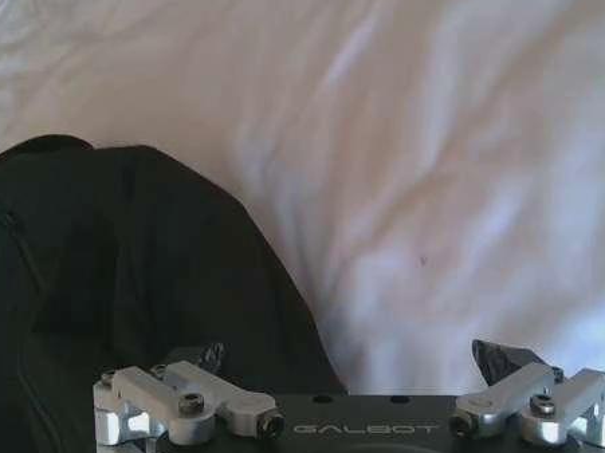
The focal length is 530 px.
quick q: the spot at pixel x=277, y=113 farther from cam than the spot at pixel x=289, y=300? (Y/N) Y.
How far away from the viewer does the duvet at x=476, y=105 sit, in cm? 27.6 centimeters.
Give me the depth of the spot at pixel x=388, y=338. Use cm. 27.2 centimeters.
